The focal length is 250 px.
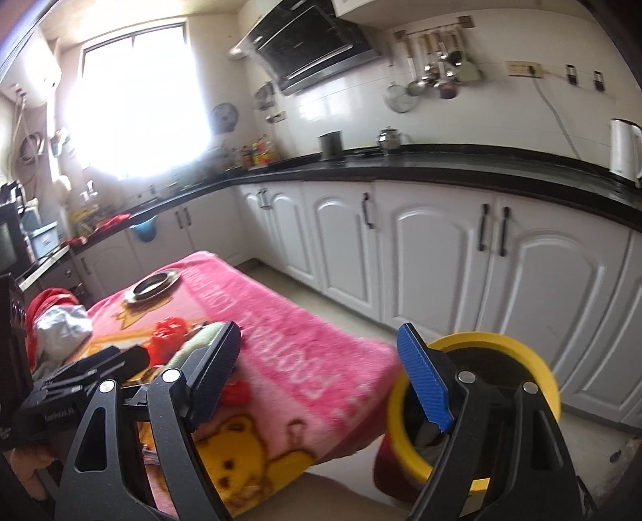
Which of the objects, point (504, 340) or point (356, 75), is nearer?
point (504, 340)

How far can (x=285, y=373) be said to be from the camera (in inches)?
12.18

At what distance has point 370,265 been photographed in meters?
0.923

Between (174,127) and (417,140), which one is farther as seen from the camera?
(174,127)

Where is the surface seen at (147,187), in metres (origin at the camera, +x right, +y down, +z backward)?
(-1.456, -0.644, -1.647)

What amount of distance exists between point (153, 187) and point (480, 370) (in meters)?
2.315

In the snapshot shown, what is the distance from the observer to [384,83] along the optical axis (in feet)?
3.324

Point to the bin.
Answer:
(538, 369)

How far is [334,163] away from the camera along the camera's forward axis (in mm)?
979

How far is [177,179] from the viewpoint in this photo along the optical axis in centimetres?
177.3

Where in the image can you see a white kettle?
(624,146)

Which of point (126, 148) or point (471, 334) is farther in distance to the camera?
point (126, 148)

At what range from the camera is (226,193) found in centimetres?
161.9

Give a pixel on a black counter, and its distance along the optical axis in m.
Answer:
[462, 168], 0.484 m

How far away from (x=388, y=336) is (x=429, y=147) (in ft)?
3.032

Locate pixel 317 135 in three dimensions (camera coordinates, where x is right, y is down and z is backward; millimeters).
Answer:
(-11, -903, -1580)

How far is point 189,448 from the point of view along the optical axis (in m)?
0.045

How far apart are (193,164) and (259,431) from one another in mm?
2170

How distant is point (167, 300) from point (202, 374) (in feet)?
1.899

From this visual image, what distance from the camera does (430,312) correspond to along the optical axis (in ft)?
2.538

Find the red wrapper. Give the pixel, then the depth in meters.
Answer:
[169,335], 0.297 meters
